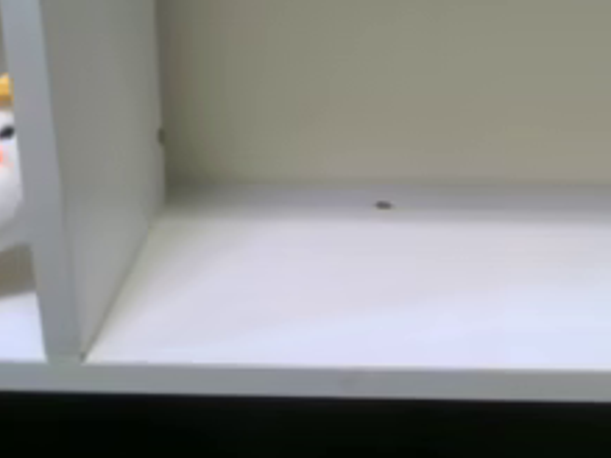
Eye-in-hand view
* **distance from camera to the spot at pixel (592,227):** 17.0 inches
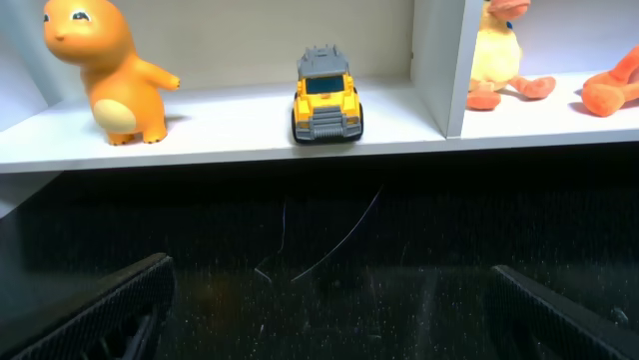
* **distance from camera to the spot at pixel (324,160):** 17.9 inches
